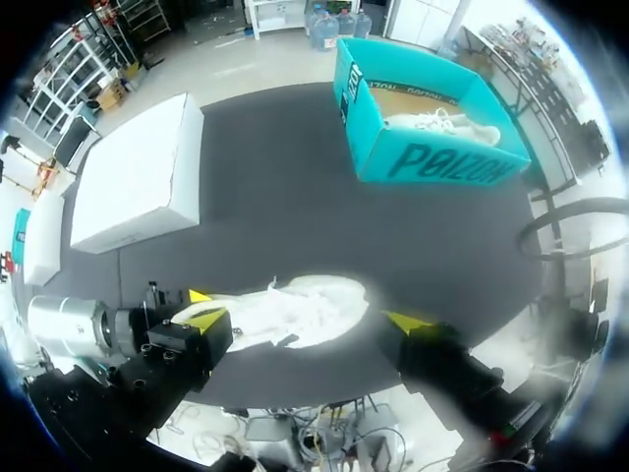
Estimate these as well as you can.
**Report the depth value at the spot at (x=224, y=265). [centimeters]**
In this image, the depth of the spot at (x=224, y=265) is roughly 34.0 centimetres.

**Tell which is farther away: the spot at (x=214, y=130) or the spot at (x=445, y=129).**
Of the pair the spot at (x=214, y=130) and the spot at (x=445, y=129), the one farther out is the spot at (x=214, y=130).

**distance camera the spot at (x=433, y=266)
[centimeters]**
In camera coordinates, the spot at (x=433, y=266) has a depth of 33.9 centimetres.

